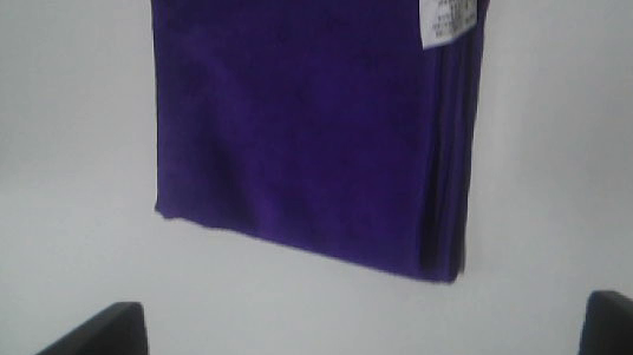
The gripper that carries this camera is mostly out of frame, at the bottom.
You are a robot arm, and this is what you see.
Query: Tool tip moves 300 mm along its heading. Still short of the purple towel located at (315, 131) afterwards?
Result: no
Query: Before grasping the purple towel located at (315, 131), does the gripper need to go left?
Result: yes
